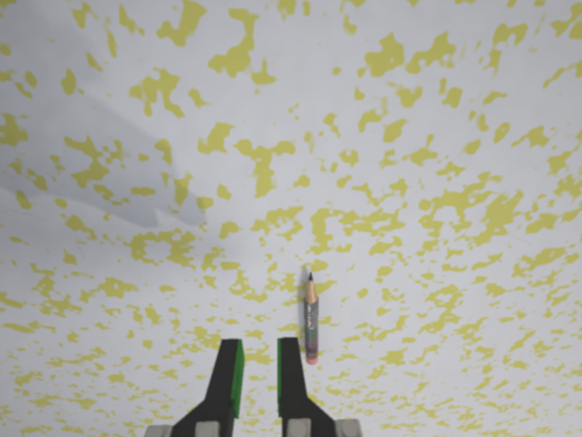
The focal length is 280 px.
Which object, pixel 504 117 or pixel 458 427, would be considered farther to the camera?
pixel 458 427

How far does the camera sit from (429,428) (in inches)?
11.83

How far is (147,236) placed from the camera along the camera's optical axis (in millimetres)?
147

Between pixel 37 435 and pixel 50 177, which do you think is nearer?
pixel 50 177

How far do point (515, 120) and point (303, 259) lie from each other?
11.8 cm

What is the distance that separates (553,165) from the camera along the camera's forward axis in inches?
5.48

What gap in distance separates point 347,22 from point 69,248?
0.168 meters

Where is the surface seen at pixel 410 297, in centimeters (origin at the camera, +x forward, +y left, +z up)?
(18.5, -7.7, -5.1)

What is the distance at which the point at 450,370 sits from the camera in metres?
0.238

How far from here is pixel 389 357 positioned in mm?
222

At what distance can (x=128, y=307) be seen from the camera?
0.175 metres

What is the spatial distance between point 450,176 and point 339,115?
0.064 m

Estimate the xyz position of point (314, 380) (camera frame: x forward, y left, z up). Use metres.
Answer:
(0.234, -0.019, -0.134)

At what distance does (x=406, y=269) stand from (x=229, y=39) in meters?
0.148

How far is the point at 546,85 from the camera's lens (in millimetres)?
119

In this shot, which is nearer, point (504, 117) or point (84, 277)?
point (504, 117)

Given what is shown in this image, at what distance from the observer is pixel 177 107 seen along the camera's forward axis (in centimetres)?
11.4
